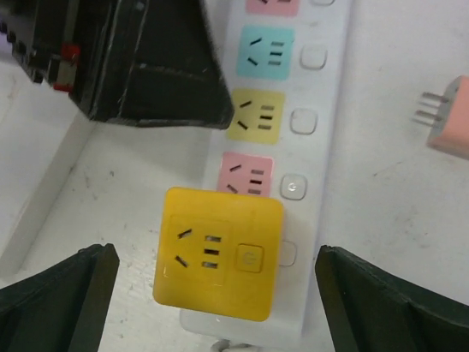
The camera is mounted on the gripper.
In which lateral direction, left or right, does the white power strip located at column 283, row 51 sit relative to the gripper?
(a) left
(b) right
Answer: b
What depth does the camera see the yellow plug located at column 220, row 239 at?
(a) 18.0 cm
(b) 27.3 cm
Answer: a
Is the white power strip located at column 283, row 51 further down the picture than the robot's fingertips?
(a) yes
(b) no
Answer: b
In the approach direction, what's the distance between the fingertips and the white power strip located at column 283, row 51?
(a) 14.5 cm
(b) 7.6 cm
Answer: a
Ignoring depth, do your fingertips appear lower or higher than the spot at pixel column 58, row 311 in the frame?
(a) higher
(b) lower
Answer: a
